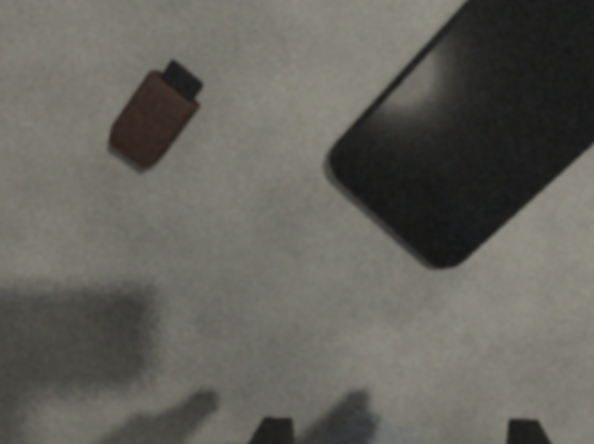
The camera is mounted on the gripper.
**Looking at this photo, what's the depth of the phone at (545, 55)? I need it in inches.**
7.1 in

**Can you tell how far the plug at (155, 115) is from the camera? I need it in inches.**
7.9 in

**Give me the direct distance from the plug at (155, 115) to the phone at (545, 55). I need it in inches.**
5.6 in

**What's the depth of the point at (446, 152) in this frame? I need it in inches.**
7.7 in

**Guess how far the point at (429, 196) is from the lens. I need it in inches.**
8.0 in

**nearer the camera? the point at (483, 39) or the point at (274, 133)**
the point at (483, 39)

